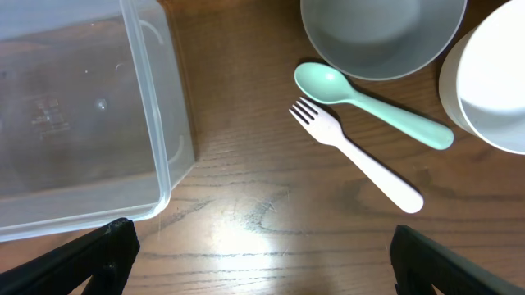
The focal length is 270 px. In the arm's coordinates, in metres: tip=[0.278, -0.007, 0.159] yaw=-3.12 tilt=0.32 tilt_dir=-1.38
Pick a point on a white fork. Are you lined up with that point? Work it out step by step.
White fork: at (321, 125)
Spot straight below the gripper: (270, 161)
Gap right in the image ≈ 0.048 m
Gap up in the image ≈ 0.036 m
Image right, in the arm's axes = (cos(yaw), sin(yaw)) = (cos(-3.12), sin(-3.12)) = (-1.000, -0.022)
Image up, in the arm's axes = (-sin(yaw), cos(yaw)) = (0.022, -1.000)
Move = gap right × image right + gap up × image up = 0.048 × (-1.000, -0.022) + 0.036 × (0.022, -1.000) = (-0.047, -0.037) m
Target = tip + move = (0.278, -0.007) + (-0.047, -0.037) = (0.231, -0.044) m
Length of the move = √((-0.047)² + (-0.037)²) = 0.060 m
Lined up (within 0.02 m)? 0.060 ≥ 0.02, so no
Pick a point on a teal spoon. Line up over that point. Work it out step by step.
Teal spoon: at (321, 82)
Spot straight below the gripper: (270, 161)
Gap right in the image ≈ 0.047 m
Gap up in the image ≈ 0.076 m
Image right, in the arm's axes = (cos(yaw), sin(yaw)) = (cos(-3.12), sin(-3.12)) = (-1.000, -0.022)
Image up, in the arm's axes = (-sin(yaw), cos(yaw)) = (0.022, -1.000)
Move = gap right × image right + gap up × image up = 0.047 × (-1.000, -0.022) + 0.076 × (0.022, -1.000) = (-0.045, -0.077) m
Target = tip + move = (0.278, -0.007) + (-0.045, -0.077) = (0.233, -0.084) m
Length of the move = √((-0.045)² + (-0.077)²) = 0.089 m
Lined up before the move (within 0.02 m)? 0.089 ≥ 0.02, so no
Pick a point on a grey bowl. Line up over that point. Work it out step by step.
Grey bowl: at (378, 38)
Spot straight below the gripper: (270, 161)
Gap right in the image ≈ 0.098 m
Gap up in the image ≈ 0.117 m
Image right, in the arm's axes = (cos(yaw), sin(yaw)) = (cos(-3.12), sin(-3.12)) = (-1.000, -0.022)
Image up, in the arm's axes = (-sin(yaw), cos(yaw)) = (0.022, -1.000)
Move = gap right × image right + gap up × image up = 0.098 × (-1.000, -0.022) + 0.117 × (0.022, -1.000) = (-0.095, -0.119) m
Target = tip + move = (0.278, -0.007) + (-0.095, -0.119) = (0.183, -0.126) m
Length of the move = √((-0.095)² + (-0.119)²) = 0.152 m
Lined up before the move (within 0.02 m)? 0.152 ≥ 0.02, so no
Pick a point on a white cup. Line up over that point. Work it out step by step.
White cup: at (481, 77)
Spot straight below the gripper: (270, 161)
Gap right in the image ≈ 0.192 m
Gap up in the image ≈ 0.082 m
Image right, in the arm's axes = (cos(yaw), sin(yaw)) = (cos(-3.12), sin(-3.12)) = (-1.000, -0.022)
Image up, in the arm's axes = (-sin(yaw), cos(yaw)) = (0.022, -1.000)
Move = gap right × image right + gap up × image up = 0.192 × (-1.000, -0.022) + 0.082 × (0.022, -1.000) = (-0.190, -0.086) m
Target = tip + move = (0.278, -0.007) + (-0.190, -0.086) = (0.088, -0.093) m
Length of the move = √((-0.190)² + (-0.086)²) = 0.209 m
Lined up before the move (within 0.02 m)? 0.209 ≥ 0.02, so no
